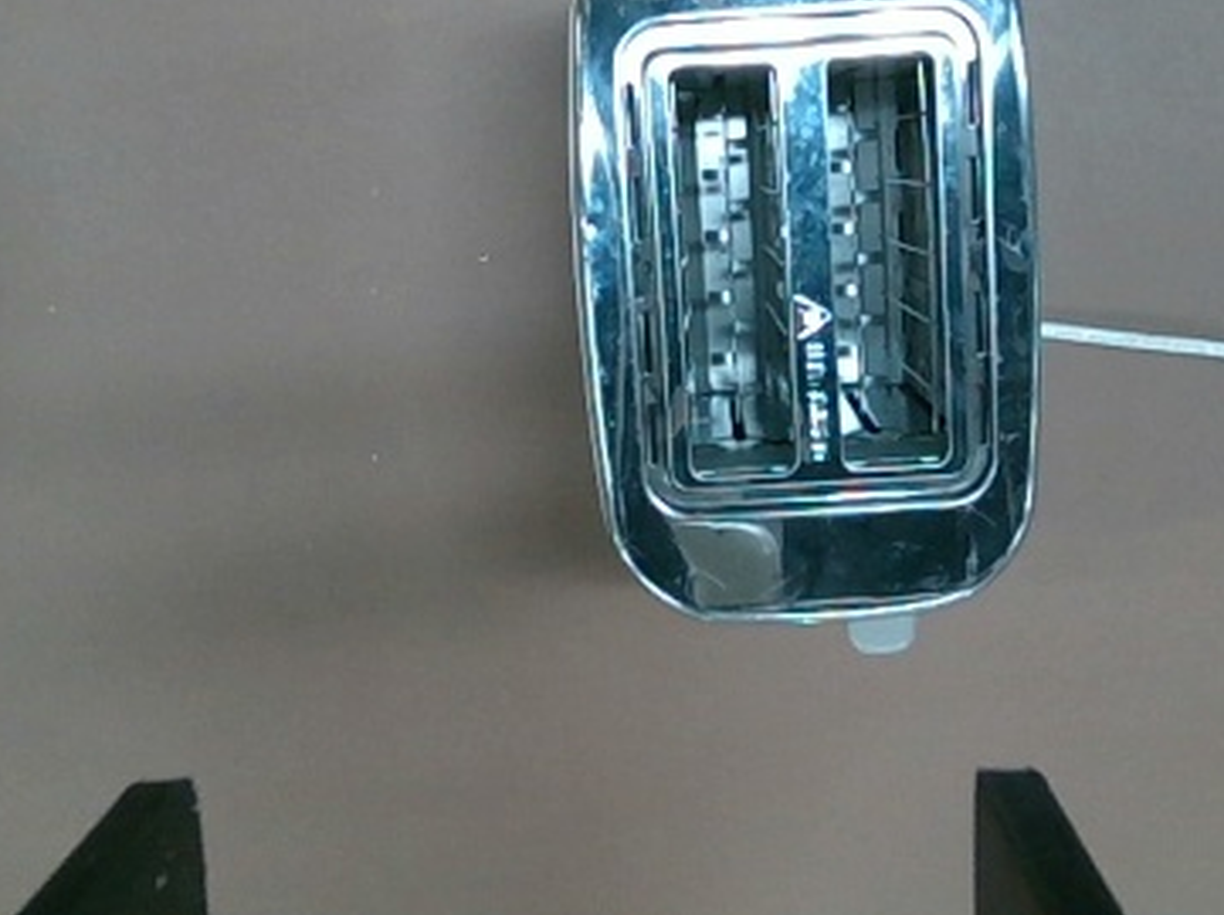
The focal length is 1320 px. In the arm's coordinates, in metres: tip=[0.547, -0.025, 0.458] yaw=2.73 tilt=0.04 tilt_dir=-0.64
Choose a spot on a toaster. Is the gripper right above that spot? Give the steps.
Toaster: pixel (815, 299)
Spot straight below the gripper: (670, 407)
Error right in the picture ≈ 0.049 m
Error up in the picture ≈ 0.037 m
Picture right, in the arm's axes = (cos(yaw), sin(yaw)) = (cos(2.73), sin(2.73)) = (-0.916, 0.400)
Picture up, in the arm's axes = (-sin(yaw), cos(yaw)) = (-0.400, -0.916)
Move = error right × picture right + error up × picture up = 0.049 × (-0.916, 0.400) + 0.037 × (-0.400, -0.916) = (-0.060, -0.014) m
Target = tip + move = (0.547, -0.025) + (-0.060, -0.014) = (0.487, -0.039) m
Length of the move = √((-0.060)² + (-0.014)²) = 0.062 m
Lined up (within 0.02 m)? 0.062 ≥ 0.02, so no
